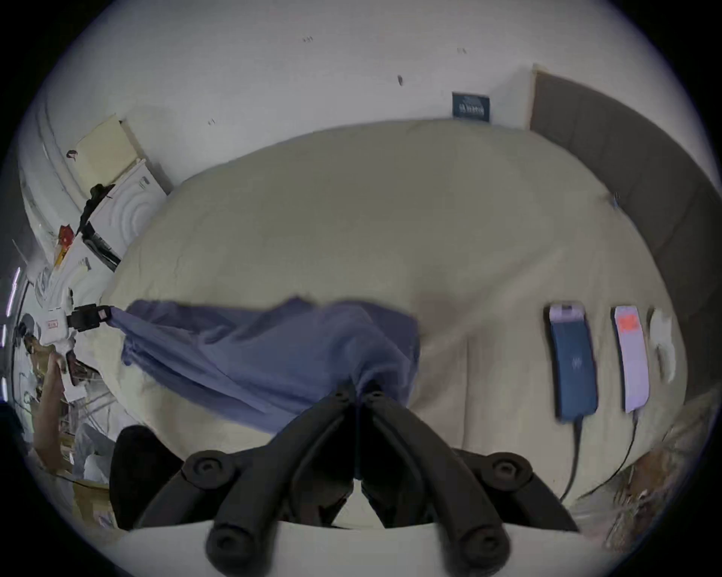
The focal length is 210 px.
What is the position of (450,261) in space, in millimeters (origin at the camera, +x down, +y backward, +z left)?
(-38, -271, -121)

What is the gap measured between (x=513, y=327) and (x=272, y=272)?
1.141 ft

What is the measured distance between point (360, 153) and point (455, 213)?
1.180 feet

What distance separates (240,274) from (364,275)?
22.0 centimetres

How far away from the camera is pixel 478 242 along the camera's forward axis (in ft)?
0.915

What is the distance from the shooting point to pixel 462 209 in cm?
32.0

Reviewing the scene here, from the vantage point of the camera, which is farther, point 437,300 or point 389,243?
point 389,243

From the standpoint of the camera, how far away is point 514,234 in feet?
0.891

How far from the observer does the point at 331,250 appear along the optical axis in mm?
320

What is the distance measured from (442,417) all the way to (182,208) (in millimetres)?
1074

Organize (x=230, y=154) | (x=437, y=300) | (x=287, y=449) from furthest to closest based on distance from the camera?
1. (x=230, y=154)
2. (x=437, y=300)
3. (x=287, y=449)

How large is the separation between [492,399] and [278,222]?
0.449 m

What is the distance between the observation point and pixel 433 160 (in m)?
0.432

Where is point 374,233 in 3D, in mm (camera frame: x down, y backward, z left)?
(-86, -323, -20)

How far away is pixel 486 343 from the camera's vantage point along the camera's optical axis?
0.209 meters

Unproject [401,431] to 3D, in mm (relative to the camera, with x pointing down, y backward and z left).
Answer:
(49, -62, -14)

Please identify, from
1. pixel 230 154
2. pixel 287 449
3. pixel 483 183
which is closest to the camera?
pixel 287 449

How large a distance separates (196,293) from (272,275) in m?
0.183

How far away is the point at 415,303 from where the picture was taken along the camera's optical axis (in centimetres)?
25.0

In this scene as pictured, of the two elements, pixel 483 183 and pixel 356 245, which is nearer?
pixel 356 245

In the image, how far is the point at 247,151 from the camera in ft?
2.942

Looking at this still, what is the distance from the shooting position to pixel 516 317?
8.43 inches

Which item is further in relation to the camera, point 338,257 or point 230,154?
point 230,154
